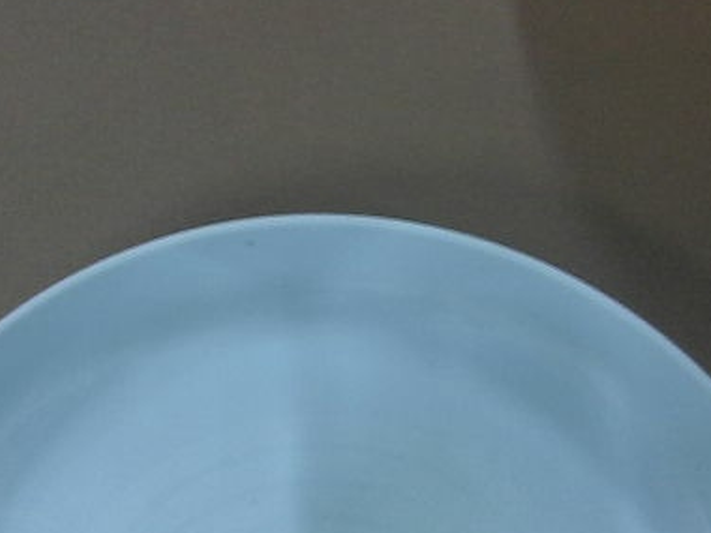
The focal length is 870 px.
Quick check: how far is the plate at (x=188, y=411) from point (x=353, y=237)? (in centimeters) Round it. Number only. 5
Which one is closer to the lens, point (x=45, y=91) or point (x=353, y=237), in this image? point (x=353, y=237)
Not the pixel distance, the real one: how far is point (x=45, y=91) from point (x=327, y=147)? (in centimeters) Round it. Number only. 6
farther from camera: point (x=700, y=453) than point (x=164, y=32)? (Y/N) N
